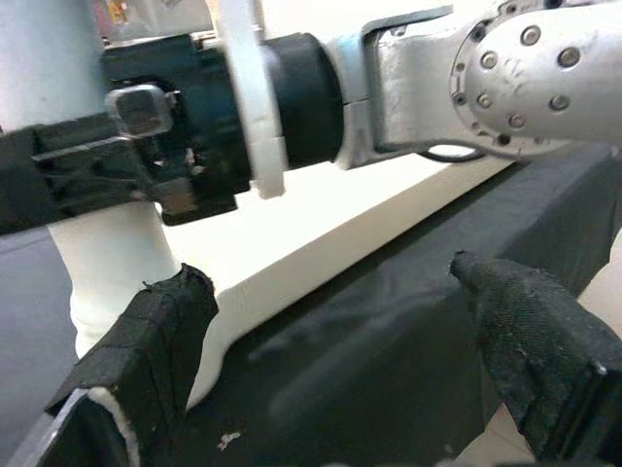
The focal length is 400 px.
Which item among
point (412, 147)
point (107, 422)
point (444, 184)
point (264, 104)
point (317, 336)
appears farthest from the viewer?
point (444, 184)

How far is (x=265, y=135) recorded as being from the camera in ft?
0.37

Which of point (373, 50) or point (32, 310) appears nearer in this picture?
point (373, 50)

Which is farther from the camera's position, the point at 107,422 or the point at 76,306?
the point at 76,306

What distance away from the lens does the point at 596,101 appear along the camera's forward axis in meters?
0.11

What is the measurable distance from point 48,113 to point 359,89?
0.292 ft

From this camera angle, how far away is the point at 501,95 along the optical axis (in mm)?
121

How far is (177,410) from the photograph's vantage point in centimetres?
8.1

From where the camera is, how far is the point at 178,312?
8.1cm

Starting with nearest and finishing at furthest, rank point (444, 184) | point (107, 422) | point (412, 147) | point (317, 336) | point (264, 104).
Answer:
1. point (107, 422)
2. point (264, 104)
3. point (412, 147)
4. point (317, 336)
5. point (444, 184)

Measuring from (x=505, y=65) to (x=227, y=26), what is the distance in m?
0.08

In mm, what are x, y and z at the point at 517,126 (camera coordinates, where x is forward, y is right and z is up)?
(125, 65, 34)

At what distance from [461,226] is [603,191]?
16.3 centimetres

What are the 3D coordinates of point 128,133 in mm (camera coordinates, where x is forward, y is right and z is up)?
(99, -46, 25)

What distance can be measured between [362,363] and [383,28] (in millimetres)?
148

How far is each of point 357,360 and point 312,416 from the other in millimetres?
36

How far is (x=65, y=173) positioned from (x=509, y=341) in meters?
0.11

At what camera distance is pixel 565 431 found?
6.5 cm

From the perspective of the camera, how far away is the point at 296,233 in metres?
0.24

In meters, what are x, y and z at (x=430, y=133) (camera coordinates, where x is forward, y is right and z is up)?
(0.133, 0.040, 0.034)

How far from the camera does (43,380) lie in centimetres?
20.5

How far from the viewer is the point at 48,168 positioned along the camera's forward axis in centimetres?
10.1
